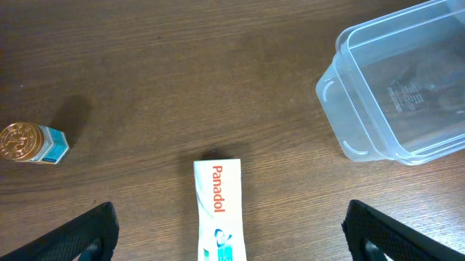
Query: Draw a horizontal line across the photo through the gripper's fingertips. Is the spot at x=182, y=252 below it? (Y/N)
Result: Y
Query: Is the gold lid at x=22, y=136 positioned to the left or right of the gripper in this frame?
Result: left
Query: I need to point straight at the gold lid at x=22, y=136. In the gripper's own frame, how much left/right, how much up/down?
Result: left by 20.9 cm and down by 3.4 cm
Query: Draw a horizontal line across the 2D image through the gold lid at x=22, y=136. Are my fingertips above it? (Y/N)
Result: N
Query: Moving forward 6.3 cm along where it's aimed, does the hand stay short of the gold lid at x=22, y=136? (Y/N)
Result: Y
